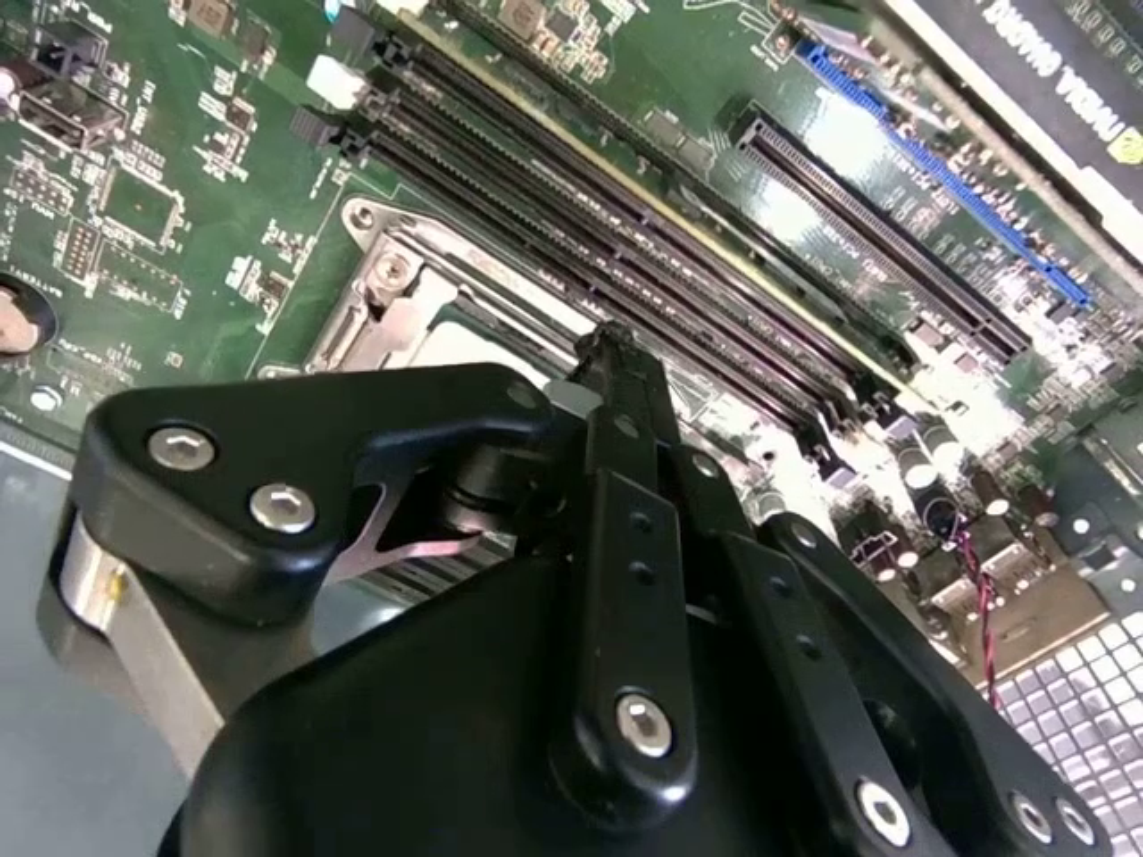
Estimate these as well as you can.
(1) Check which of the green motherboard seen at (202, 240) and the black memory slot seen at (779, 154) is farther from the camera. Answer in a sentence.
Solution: The farther one is the green motherboard.
